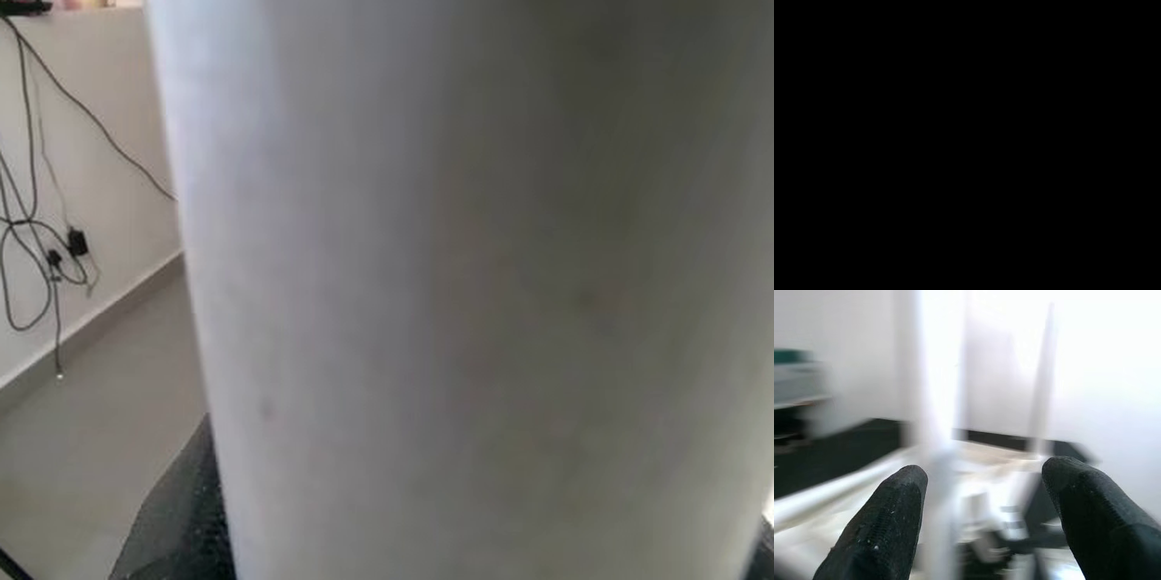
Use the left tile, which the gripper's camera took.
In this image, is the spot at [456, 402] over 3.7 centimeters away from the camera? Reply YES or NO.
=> YES
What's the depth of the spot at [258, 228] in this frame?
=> 4.9 centimeters
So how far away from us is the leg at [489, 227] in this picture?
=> 4.4 centimeters
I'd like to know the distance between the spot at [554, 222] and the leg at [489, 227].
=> 0.4 centimeters
